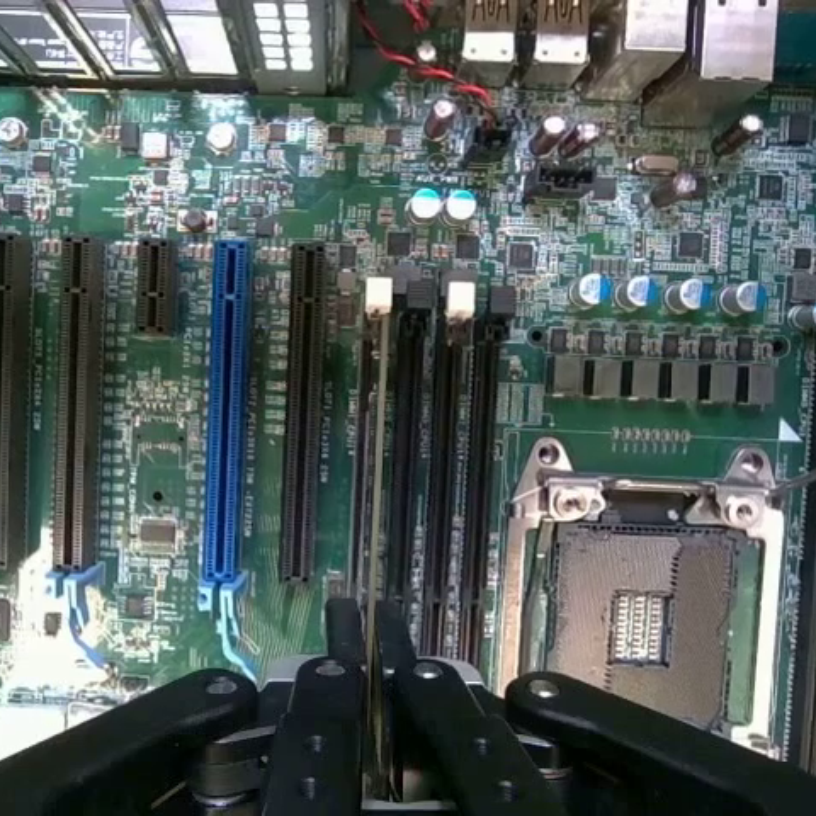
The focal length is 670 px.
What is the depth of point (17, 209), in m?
0.18
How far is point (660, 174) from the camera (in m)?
0.18
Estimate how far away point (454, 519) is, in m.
0.18
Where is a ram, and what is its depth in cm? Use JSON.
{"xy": [374, 475], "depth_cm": 16.8}
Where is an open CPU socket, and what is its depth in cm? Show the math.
Pixel: (646, 594)
Endpoints: (507, 579), (777, 598)
Size in the image = sqrt((777 - 507)**2 + (598 - 579)**2) = 271 px
Physical size ~ 7.5 cm
Distance = focal length * physical size / size in the image = 670 * 7.5 / 271 = 18.5 cm
